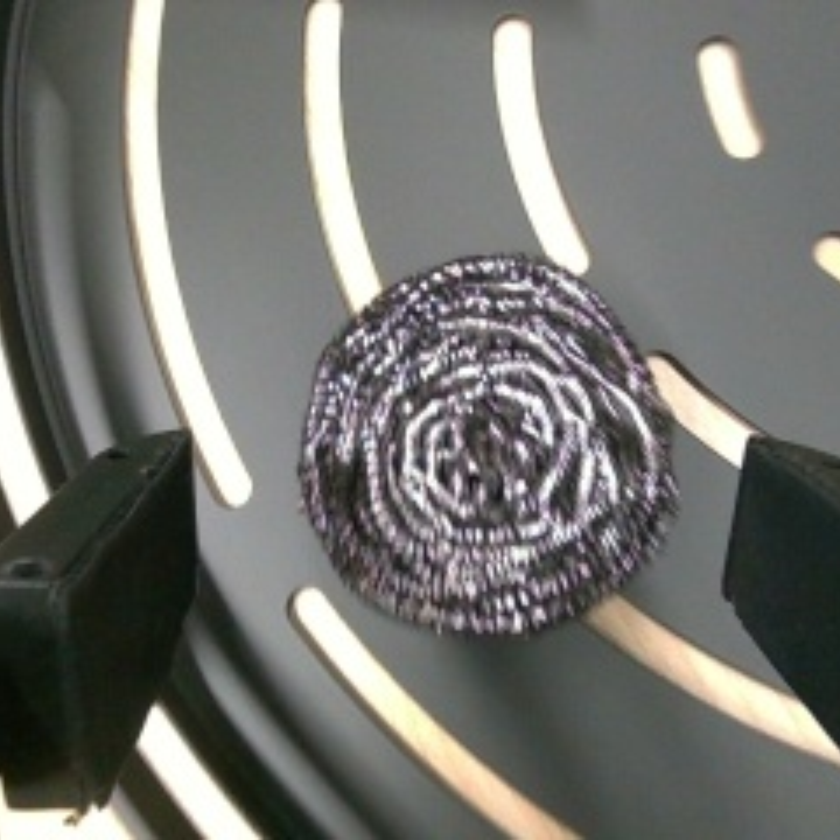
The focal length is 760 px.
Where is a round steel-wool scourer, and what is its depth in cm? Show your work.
Position in the image: (488, 484)
Endpoints: (393, 285), (570, 615)
Apparent size = √((570 − 393)² + (615 − 285)²) = 374 px
True size ≈ 5.6 cm
Depth = focal length × true size ÷ apparent size = 760 × 5.6 ÷ 374 = 11.4 cm
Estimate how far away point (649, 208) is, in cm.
14.8
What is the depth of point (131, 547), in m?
0.078
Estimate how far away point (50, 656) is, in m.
0.065
